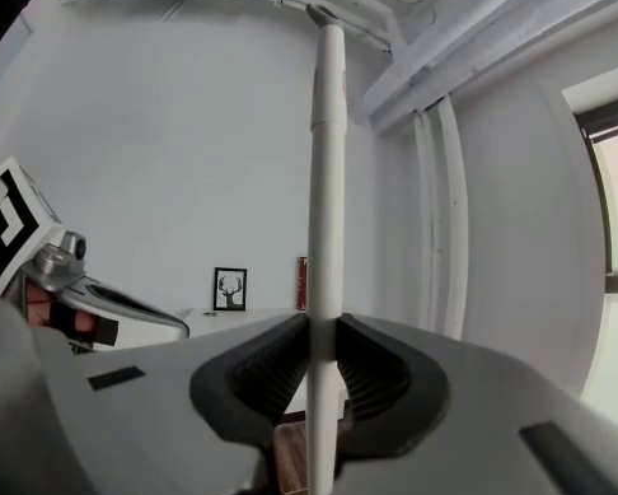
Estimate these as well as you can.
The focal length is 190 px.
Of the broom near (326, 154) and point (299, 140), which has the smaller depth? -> The broom near (326, 154)
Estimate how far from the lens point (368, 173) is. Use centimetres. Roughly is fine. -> 116cm
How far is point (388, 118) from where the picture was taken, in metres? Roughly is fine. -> 1.05m
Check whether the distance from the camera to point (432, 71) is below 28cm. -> No
